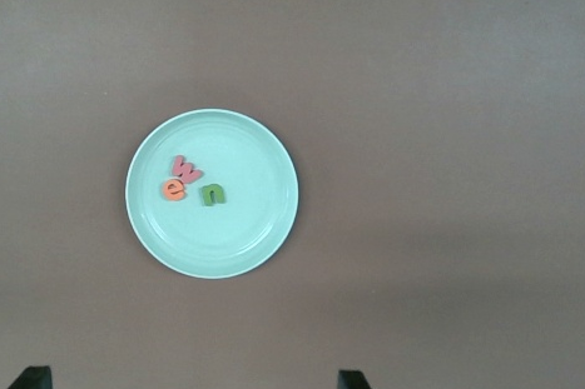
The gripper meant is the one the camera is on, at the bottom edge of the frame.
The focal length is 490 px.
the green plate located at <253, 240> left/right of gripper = right
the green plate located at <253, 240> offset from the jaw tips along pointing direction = 42 cm
